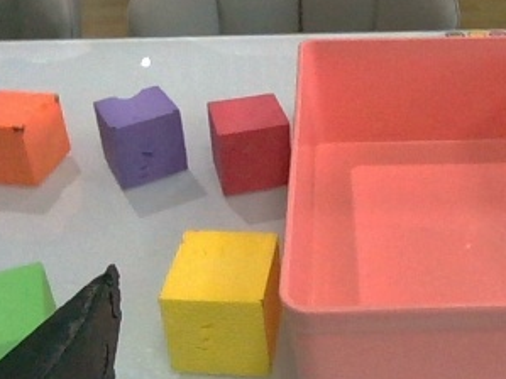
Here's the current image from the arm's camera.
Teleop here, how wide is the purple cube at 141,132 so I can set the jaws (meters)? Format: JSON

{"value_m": 0.066}

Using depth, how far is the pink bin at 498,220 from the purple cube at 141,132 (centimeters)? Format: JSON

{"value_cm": 29.6}

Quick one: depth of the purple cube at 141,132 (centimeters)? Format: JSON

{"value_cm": 55.6}

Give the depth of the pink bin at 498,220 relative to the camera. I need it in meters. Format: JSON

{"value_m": 0.528}

